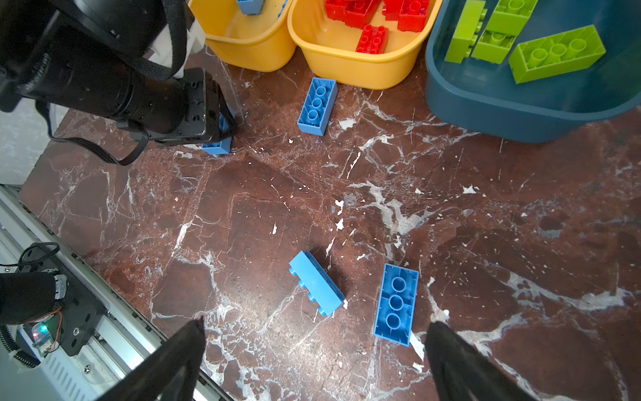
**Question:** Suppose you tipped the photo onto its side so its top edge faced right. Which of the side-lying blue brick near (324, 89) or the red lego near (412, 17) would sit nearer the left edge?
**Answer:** The side-lying blue brick

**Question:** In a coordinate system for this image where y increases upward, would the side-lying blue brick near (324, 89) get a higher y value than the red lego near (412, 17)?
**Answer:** No

